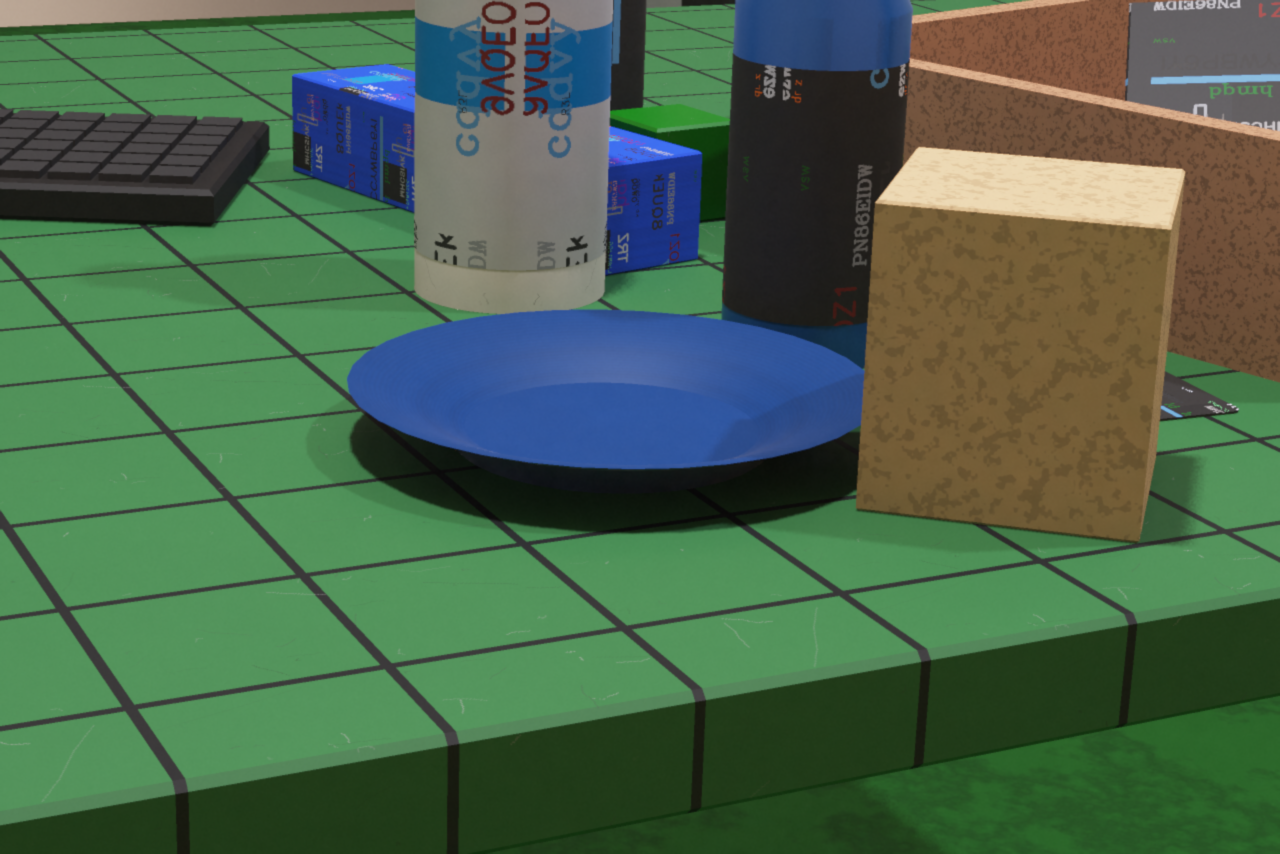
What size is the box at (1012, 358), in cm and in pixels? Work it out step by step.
Real size: about 10.4 cm
Endpoints: (995, 525), (1033, 157)
Size in pixels = sqrt((1033 - 995)^2 + (525 - 157)^2) = 370 px
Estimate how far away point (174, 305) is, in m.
0.823
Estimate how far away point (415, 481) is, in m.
0.668
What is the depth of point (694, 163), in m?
0.888
